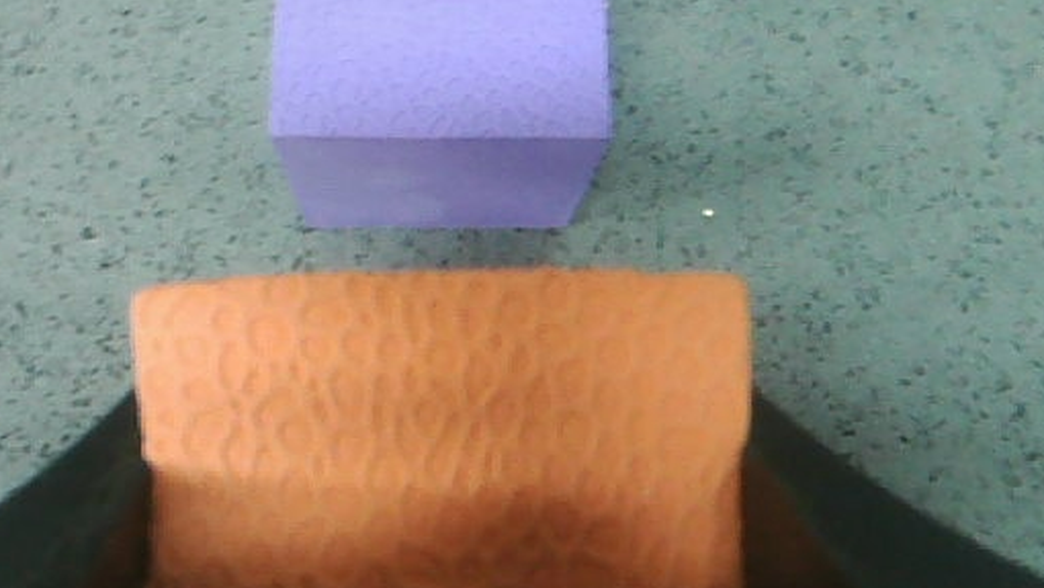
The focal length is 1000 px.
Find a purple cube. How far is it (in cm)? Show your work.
Position in the image: (443, 42)
Edge pixels: (275, 33), (604, 33)
Size in pixels = 604 − 275 = 329 px
True size ≈ 5.9 cm
Distance from the camera = focal length × true size ÷ size in pixels = 1000 × 5.9 ÷ 329 = 17.9 cm
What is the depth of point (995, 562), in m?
0.07
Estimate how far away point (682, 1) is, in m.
0.25
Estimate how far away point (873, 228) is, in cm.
23.0
